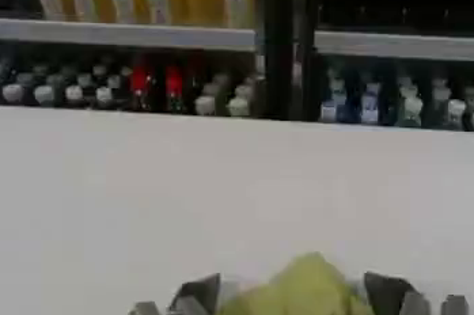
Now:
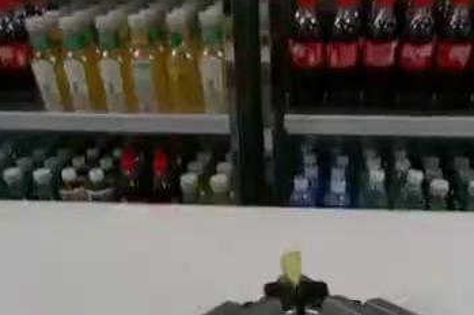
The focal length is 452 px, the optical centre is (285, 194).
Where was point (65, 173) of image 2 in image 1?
[70, 91]
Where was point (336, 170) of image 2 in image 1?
[367, 98]
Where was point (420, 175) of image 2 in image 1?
[462, 106]
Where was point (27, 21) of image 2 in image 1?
out of view
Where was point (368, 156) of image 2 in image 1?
[403, 84]
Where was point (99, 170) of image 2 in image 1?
[107, 89]
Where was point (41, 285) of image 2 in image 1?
[42, 207]
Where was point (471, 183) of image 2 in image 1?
out of view
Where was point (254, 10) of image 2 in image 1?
out of view
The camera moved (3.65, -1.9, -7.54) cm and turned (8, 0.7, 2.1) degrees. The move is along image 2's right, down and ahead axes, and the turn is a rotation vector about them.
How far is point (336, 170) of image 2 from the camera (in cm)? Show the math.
In image 1: (367, 98)
Lens distortion: small
With the camera's turn undone = (367, 98) rotated by (-8, -0.7, -2.1) degrees = (357, 160)
Shift in x = 357 - 336 = 21 px
Pixels from centre = 357 - 285 = 72 px
Depth = (focal length × move right - pixels from centre × move ahead) / shift = (452 × 3.65 - 72 × (-7.54)) / 21 = (1649.8 - (-542.88)) / 21 = 2192.68 / 21 = 104.4 cm
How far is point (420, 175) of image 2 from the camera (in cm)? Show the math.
In image 1: (462, 106)
Lens distortion: small
With the camera's turn undone = (462, 106) rotated by (-8, -0.7, -2.1) degrees = (450, 164)
Shift in x = 450 - 420 = 30 px
Pixels from centre = 450 - 285 = 165 px
Depth = (focal length × move right - pixels from centre × move ahead) / shift = (452 × 3.65 - 165 × (-7.54)) / 30 = (1649.8 - (-1244.1)) / 30 = 2893.9 / 30 = 96.5 cm
